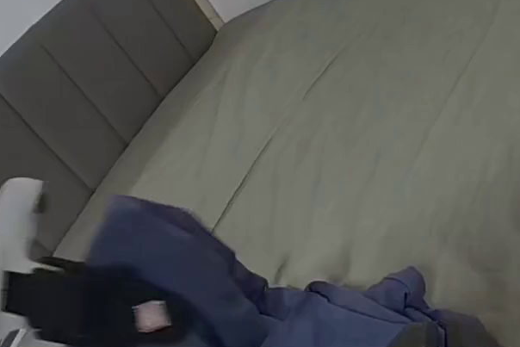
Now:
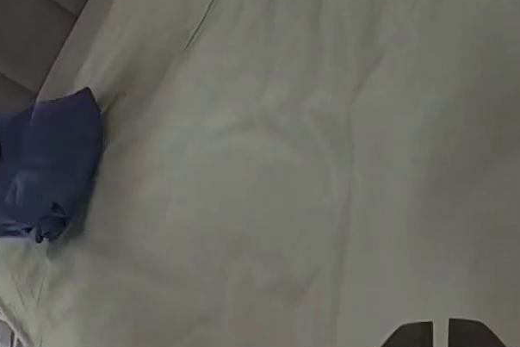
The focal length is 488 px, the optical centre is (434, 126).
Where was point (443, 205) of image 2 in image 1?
out of view
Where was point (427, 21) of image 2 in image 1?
[380, 252]
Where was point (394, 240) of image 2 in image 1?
out of view
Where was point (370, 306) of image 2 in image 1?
out of view
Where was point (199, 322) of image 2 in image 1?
out of view
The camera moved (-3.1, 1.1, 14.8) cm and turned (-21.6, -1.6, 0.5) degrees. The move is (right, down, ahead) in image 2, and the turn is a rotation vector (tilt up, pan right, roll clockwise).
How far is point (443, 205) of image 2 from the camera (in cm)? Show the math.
Same point in image 1: out of view, so can't triangulate
Depth ≈ 23.8 cm
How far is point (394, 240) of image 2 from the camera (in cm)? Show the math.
Same point in image 1: out of view, so can't triangulate
Depth ≈ 24.3 cm
